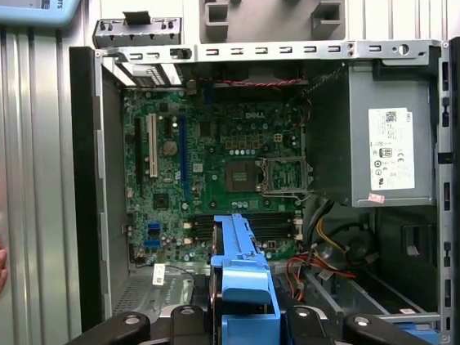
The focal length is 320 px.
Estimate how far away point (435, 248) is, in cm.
30.7
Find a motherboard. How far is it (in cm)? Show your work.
Pixel: (203, 158)
Opposite edges: (126, 177), (307, 172)
Apparent size = √((307 - 126)² + (177 - 172)²) = 181 px
Real size ≈ 24.7 cm
Depth = focal length × real size / apparent size = 320 × 24.7 / 181 = 43.7 cm
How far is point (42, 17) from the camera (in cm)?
42.6
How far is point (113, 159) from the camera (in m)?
0.39
